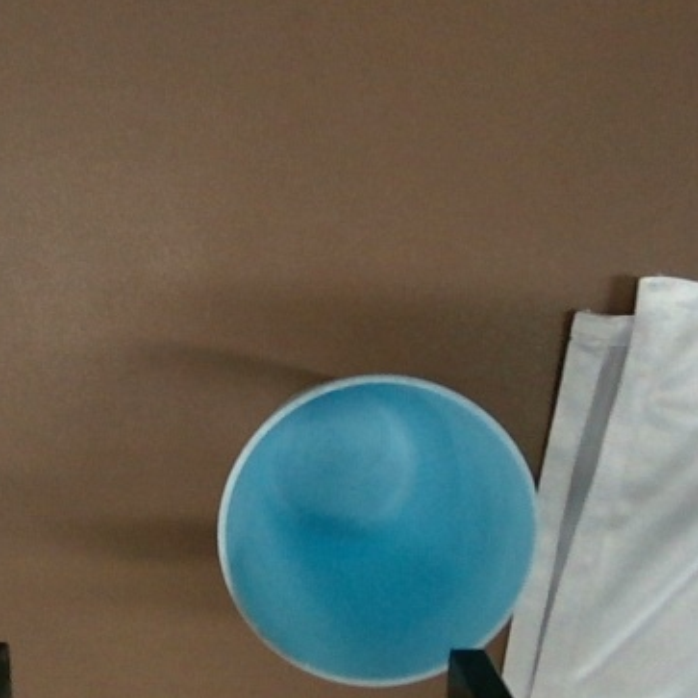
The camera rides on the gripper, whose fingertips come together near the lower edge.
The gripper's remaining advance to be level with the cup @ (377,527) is 10 centimeters.
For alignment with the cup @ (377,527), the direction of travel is right.
